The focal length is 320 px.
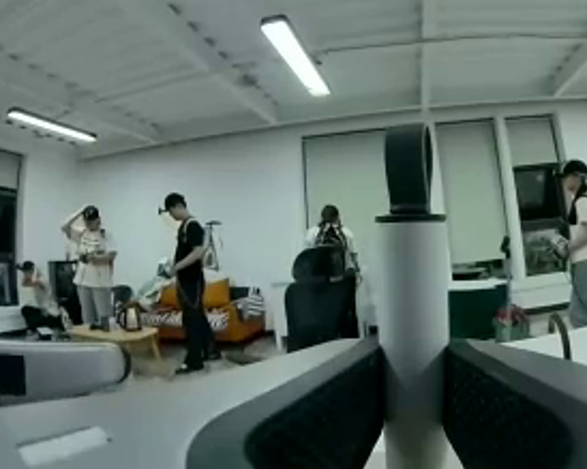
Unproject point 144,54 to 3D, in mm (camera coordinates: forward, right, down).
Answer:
(2679, -1405, -1480)

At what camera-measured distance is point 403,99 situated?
335.6 cm

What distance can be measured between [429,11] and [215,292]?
12.124ft

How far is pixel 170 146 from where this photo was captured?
4.692 m

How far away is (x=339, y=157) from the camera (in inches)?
156.99

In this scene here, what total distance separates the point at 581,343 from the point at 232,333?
3314mm

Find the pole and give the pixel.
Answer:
[410, 288]

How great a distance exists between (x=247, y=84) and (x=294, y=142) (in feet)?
3.715

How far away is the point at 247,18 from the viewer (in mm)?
2178

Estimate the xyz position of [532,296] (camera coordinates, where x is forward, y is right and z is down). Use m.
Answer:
(3.102, 2.678, 0.853)

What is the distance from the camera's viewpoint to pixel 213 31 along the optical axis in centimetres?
234.9

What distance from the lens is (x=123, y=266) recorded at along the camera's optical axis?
497.9 centimetres

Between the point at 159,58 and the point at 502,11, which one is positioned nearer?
the point at 502,11

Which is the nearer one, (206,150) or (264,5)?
(264,5)

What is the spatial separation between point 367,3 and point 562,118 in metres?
2.874

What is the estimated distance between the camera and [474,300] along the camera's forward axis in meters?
2.737

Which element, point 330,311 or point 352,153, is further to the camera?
point 352,153

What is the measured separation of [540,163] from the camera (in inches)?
119.41
